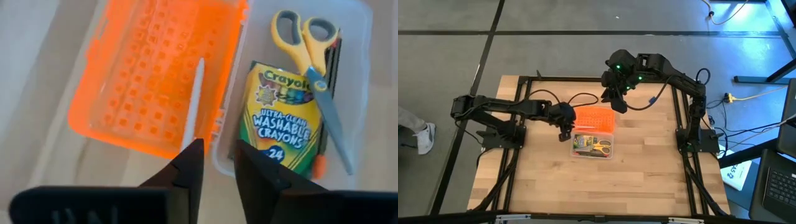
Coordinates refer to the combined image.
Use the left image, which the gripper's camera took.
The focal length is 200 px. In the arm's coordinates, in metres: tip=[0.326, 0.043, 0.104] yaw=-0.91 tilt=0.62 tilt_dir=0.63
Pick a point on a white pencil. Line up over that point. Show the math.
White pencil: at (193, 102)
Going straight down, the gripper lands at: (210, 157)
Gap right in the picture ≈ -0.016 m
Gap up in the picture ≈ 0.061 m
Picture right, in the arm's axes = (cos(yaw), sin(yaw)) = (cos(-0.91), sin(-0.91)) = (0.614, -0.790)
Picture up, in the arm's axes = (-sin(yaw), cos(yaw)) = (0.790, 0.614)
Move = gap right × picture right + gap up × picture up = -0.016 × (0.614, -0.790) + 0.061 × (0.790, 0.614) = (0.038, 0.050) m
New position = tip + move = (0.326, 0.043) + (0.038, 0.050) = (0.364, 0.093) m
Length of the move = √(0.038² + 0.050²) = 0.063 m
Lined up to begin with (within 0.02 m)? 0.063 ≥ 0.02, so no
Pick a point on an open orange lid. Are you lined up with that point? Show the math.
Open orange lid: at (119, 81)
Going straight down, the gripper lands at: (210, 157)
Gap right in the picture ≈ -0.100 m
Gap up in the picture ≈ 0.084 m
Picture right, in the arm's axes = (cos(yaw), sin(yaw)) = (cos(-0.91), sin(-0.91)) = (0.614, -0.790)
Picture up, in the arm's axes = (-sin(yaw), cos(yaw)) = (0.790, 0.614)
Move = gap right × picture right + gap up × picture up = -0.100 × (0.614, -0.790) + 0.084 × (0.790, 0.614) = (0.005, 0.131) m
New position = tip + move = (0.326, 0.043) + (0.005, 0.131) = (0.331, 0.174) m
Length of the move = √(0.005² + 0.131²) = 0.131 m
Lined up (within 0.02 m)? 0.131 ≥ 0.02, so no
